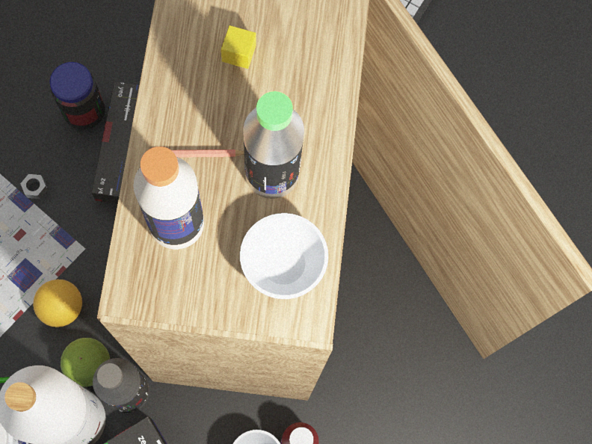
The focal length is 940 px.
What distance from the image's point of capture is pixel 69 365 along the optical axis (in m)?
1.267

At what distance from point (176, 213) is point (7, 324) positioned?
0.640 m

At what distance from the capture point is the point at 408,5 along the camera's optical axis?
58.63 inches

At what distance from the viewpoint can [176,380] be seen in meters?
1.273

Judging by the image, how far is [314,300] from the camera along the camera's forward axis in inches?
35.24

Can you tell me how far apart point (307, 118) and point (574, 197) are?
633mm

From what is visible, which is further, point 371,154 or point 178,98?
point 371,154

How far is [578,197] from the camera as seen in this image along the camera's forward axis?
1.425 metres

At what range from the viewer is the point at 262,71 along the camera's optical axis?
37.87 inches

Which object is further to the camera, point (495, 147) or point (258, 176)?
point (495, 147)

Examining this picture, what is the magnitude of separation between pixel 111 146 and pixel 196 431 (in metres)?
0.433

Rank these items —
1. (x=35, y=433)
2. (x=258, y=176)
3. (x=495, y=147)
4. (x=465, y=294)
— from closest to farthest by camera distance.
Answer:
(x=258, y=176)
(x=495, y=147)
(x=35, y=433)
(x=465, y=294)

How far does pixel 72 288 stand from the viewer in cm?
130.4

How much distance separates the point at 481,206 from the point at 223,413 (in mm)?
496

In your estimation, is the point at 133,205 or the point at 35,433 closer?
the point at 133,205

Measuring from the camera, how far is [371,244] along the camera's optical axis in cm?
139.1

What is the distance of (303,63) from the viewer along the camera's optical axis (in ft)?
3.170

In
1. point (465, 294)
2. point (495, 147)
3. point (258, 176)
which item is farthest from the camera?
point (465, 294)

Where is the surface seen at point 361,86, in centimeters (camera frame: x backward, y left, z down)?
(-120.3, -8.4, -17.4)

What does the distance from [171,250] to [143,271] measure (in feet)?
0.110

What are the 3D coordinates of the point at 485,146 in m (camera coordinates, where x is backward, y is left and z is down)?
(-0.955, -0.193, -0.077)

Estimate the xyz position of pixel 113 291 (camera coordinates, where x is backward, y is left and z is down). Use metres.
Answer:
(-0.890, 0.173, 0.066)

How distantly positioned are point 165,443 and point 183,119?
1.692 feet
